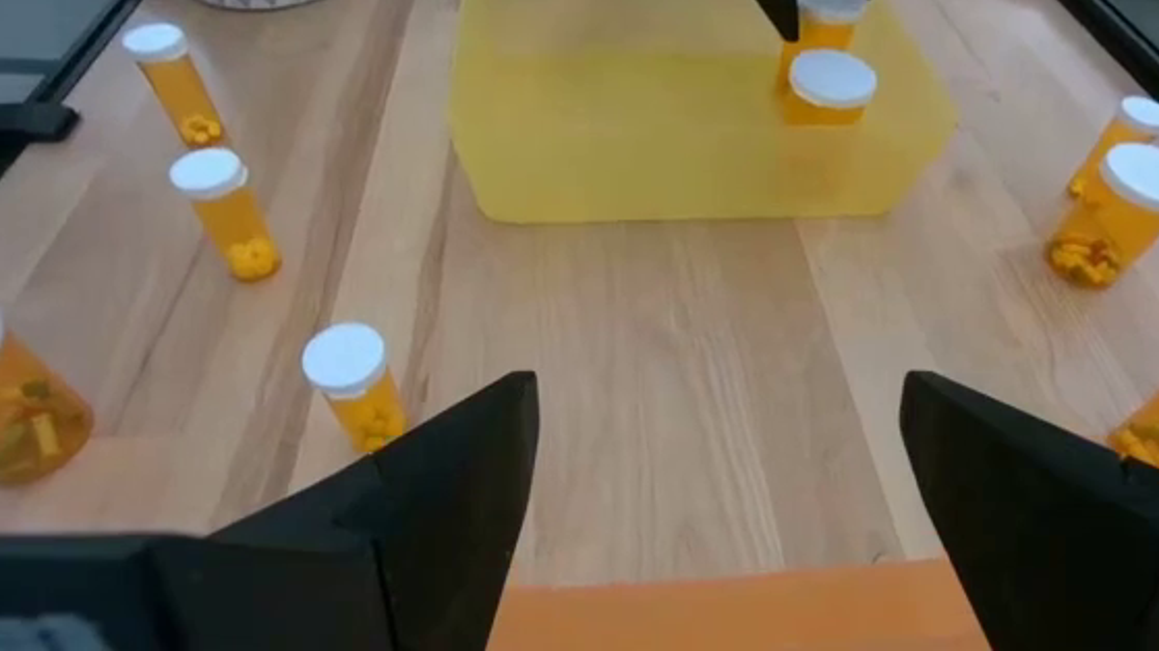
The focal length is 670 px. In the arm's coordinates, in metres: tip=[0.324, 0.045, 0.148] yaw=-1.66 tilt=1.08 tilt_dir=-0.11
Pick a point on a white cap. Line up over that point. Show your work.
White cap: pixel (1145, 173)
Going straight down, the gripper lands at: (674, 594)
Offset right in the image ~ 0.227 m
Offset up in the image ~ 0.190 m
Image right, in the arm's axes = (cos(yaw), sin(yaw)) = (cos(-1.66), sin(-1.66)) = (-0.089, -0.996)
Image up, in the arm's axes = (-sin(yaw), cos(yaw)) = (0.996, -0.089)
Move = offset right * image right + offset up * image up = 0.227 * (-0.089, -0.996) + 0.190 * (0.996, -0.089) = (0.169, -0.243) m
New position = tip + move = (0.324, 0.045) + (0.169, -0.243) = (0.493, -0.198) m
Length of the move = sqrt(0.169**2 + (-0.243)**2) = 0.296 m
Lined up already (within 0.02 m)? 0.296 >= 0.02, so no
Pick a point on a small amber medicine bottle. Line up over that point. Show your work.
Small amber medicine bottle: pixel (40, 419)
Going straight down, the gripper lands at: (674, 594)
Offset right in the image ~ -0.230 m
Offset up in the image ~ 0.064 m
Image right, in the arm's axes = (cos(yaw), sin(yaw)) = (cos(-1.66), sin(-1.66)) = (-0.089, -0.996)
Image up, in the arm's axes = (-sin(yaw), cos(yaw)) = (0.996, -0.089)
Move = offset right * image right + offset up * image up = -0.230 * (-0.089, -0.996) + 0.064 * (0.996, -0.089) = (0.084, 0.223) m
New position = tip + move = (0.324, 0.045) + (0.084, 0.223) = (0.408, 0.268) m
Length of the move = sqrt(0.084**2 + 0.223**2) = 0.238 m
Lined up already (within 0.02 m)? 0.238 >= 0.02, so no
